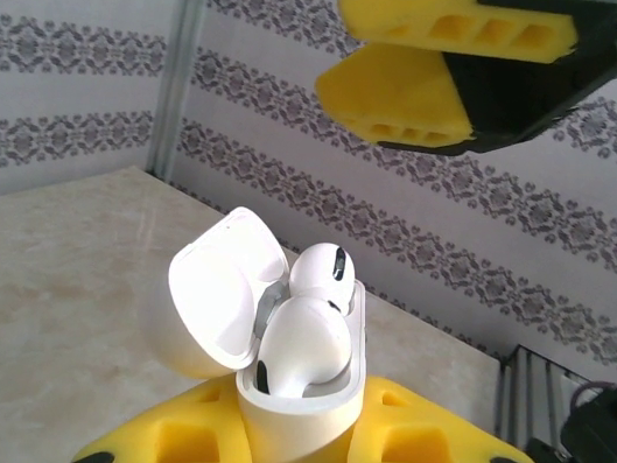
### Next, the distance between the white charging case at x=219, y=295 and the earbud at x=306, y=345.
approx. 0.018 m

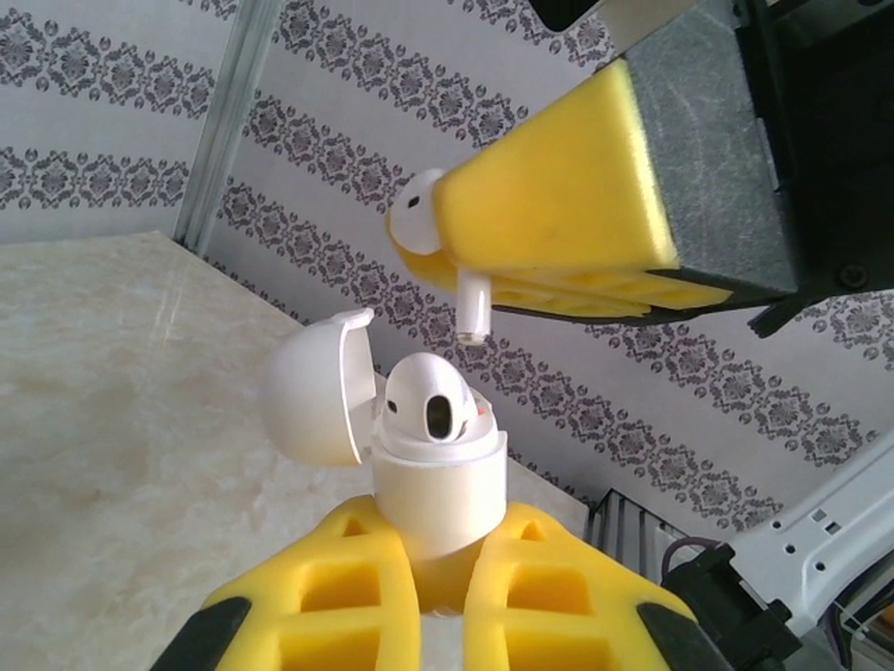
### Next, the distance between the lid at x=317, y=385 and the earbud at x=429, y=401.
approx. 0.016 m

